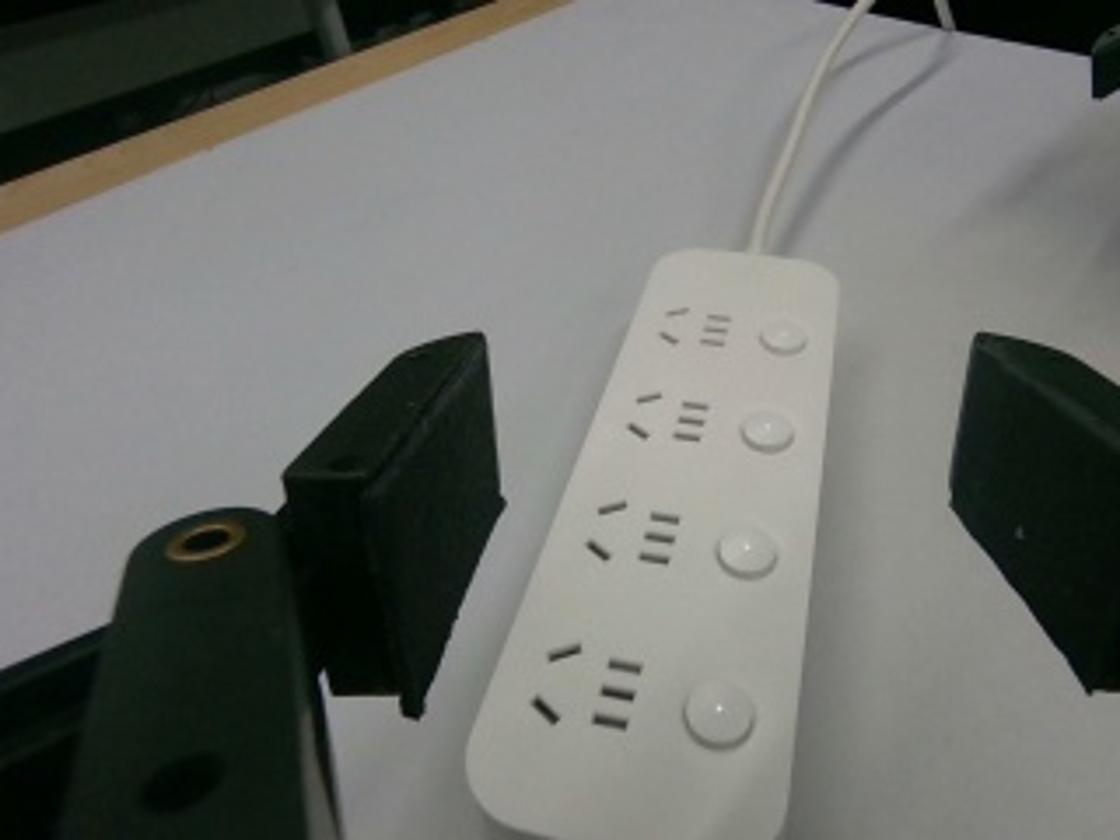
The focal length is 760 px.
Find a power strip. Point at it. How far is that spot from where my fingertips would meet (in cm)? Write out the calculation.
Where the fingertips would meet: pixel (709, 387), depth ≈ 10.8 cm
Power strip: pixel (631, 740), depth ≈ 15.9 cm
Ahead = object depth - fingertip depth = 15.9 - 10.8 = 5.1 cm
Right of the fingertips ≈ -1.4 cm
Down from the fingertips ≈ 7.2 cm
Distance = √(ahead² + right² + down²) = √(5.1² + (-1.4)² + 7.2²) = 8.9 cm
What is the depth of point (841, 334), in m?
0.30
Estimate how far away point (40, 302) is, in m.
0.32
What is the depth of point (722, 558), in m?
0.19
